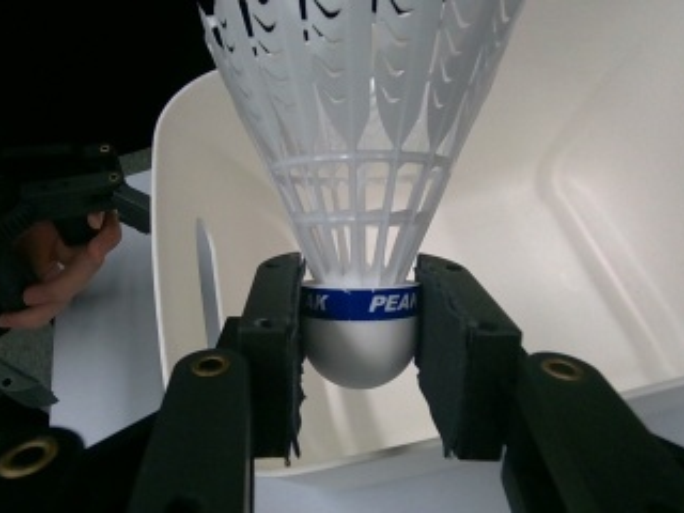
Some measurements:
the bin at pixel <610, 214> to the white shuttlecock at pixel <362, 161> depth separation	23.0 cm
pixel <601, 345> camera distance	27.8 cm
pixel <311, 281> z distance from camera	9.5 cm
camera range to pixel <244, 65>	7.6 cm
3D distance between the bin at pixel <610, 214> and the white shuttlecock at pixel <362, 161>	28.6 cm
farther from camera (pixel <244, 165> vs pixel <364, 377>)	pixel <244, 165>
